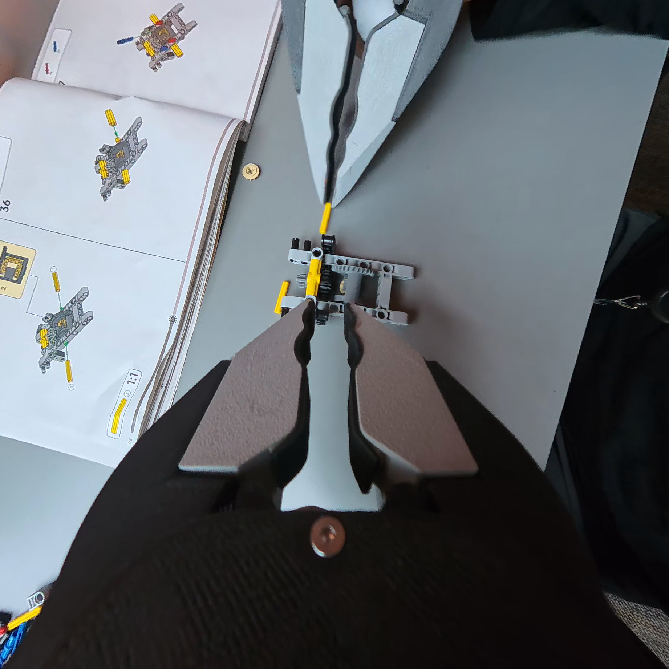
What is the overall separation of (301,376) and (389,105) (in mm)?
167

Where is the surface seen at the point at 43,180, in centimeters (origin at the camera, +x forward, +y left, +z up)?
(22.1, 22.3, 11.8)

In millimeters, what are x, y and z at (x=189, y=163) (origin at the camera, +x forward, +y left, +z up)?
(210, 105, 124)

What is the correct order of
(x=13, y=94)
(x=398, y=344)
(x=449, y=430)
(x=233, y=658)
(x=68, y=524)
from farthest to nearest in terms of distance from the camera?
(x=13, y=94) > (x=68, y=524) > (x=398, y=344) > (x=449, y=430) > (x=233, y=658)

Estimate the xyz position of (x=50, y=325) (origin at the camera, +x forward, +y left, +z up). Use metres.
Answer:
(0.212, 0.208, 0.006)

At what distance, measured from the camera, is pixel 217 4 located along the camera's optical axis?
0.24m

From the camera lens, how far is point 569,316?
0.655 ft

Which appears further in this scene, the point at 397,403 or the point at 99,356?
the point at 99,356

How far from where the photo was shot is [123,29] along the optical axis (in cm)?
24.0

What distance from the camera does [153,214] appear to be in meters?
0.21

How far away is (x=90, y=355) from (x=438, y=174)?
28.4cm

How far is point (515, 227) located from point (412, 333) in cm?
10.6

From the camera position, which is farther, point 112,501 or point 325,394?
point 325,394

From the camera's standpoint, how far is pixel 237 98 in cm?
22.8

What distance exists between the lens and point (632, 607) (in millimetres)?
820

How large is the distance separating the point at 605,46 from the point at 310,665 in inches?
14.94

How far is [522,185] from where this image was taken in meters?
0.21

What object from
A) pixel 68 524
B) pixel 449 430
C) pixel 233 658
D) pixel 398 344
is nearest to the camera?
pixel 233 658

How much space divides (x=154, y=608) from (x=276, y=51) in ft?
1.09

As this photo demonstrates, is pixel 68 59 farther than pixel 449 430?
Yes

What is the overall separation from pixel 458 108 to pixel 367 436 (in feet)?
0.86

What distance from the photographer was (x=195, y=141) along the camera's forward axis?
0.21 meters

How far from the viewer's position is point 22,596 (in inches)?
7.54
